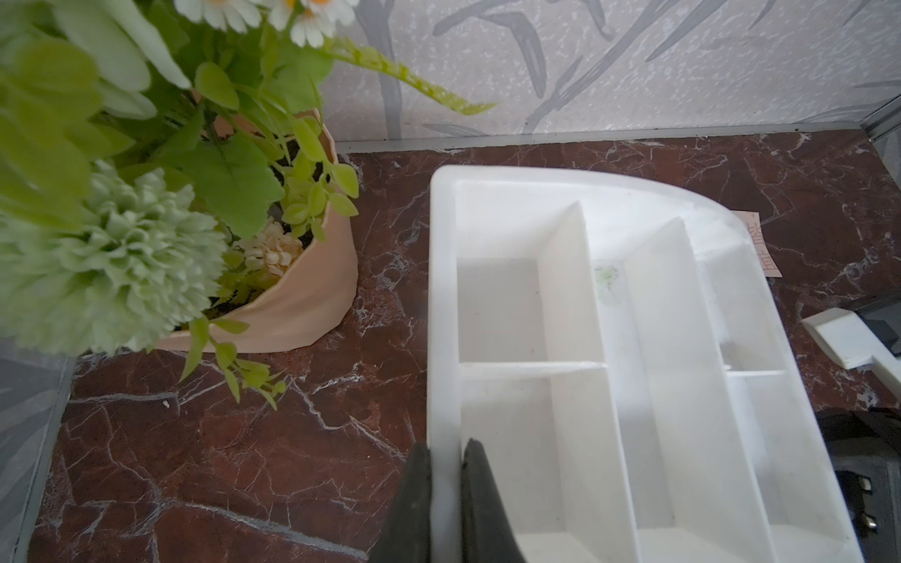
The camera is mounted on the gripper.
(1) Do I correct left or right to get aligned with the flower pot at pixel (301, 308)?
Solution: Left.
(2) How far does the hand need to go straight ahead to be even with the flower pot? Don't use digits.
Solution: Thirteen centimetres.
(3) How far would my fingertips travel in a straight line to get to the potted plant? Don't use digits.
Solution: Thirteen centimetres.
